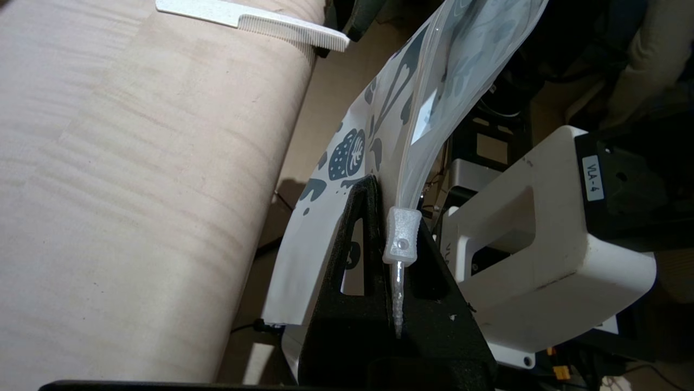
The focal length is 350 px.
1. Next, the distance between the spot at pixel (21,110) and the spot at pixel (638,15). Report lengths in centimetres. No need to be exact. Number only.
179
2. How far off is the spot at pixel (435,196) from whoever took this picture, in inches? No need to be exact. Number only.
23
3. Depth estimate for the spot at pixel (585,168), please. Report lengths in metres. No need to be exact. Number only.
0.27
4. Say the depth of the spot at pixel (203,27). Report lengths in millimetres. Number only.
289
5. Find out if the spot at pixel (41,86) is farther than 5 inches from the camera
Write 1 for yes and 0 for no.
1
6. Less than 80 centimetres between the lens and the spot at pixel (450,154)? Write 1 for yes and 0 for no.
1
